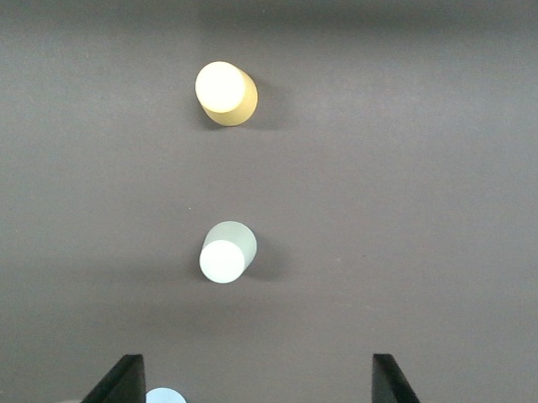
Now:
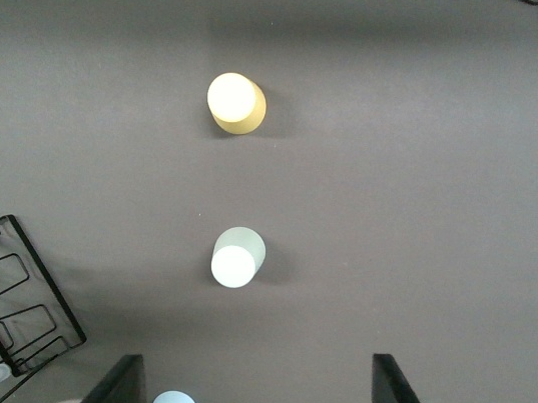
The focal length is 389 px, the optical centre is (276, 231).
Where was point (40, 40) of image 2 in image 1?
[25, 27]
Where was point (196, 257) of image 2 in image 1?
[185, 252]
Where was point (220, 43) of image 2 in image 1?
[211, 31]
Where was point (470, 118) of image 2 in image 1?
[467, 110]
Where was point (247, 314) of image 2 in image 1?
[238, 310]
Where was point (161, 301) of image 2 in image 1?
[151, 296]
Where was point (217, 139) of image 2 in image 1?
[208, 131]
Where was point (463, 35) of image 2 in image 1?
[461, 24]
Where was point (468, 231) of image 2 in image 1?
[464, 226]
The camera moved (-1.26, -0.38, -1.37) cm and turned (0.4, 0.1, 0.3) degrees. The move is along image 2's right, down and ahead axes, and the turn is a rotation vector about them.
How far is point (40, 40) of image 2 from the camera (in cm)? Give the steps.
In image 1: (25, 27)
Lens distortion: small
With the camera's turn undone = (25, 27) rotated by (-0.4, -0.1, -0.3) degrees = (24, 32)
Disparity in x = 24 - 40 = -16 px
Pixels from centre = 24 - 276 = -252 px
Depth = (focal length * move right - pixels from centre * move ahead) / disparity = (389 * (-1.26) - (-252) * (-1.37)) / (-16) = (-490.14 - 345.24) / (-16) = -835.38 / (-16) = 52.2 cm
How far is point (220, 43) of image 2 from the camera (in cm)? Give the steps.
In image 1: (211, 31)
Lens distortion: small
With the camera's turn undone = (211, 31) rotated by (-0.4, -0.1, -0.3) degrees = (209, 35)
Disparity in x = 209 - 220 = -11 px
Pixels from centre = 209 - 276 = -67 px
Depth = (focal length * move right - pixels from centre * move ahead) / disparity = (389 * (-1.26) - (-67) * (-1.37)) / (-11) = (-490.14 - 91.79) / (-11) = -581.93 / (-11) = 52.9 cm
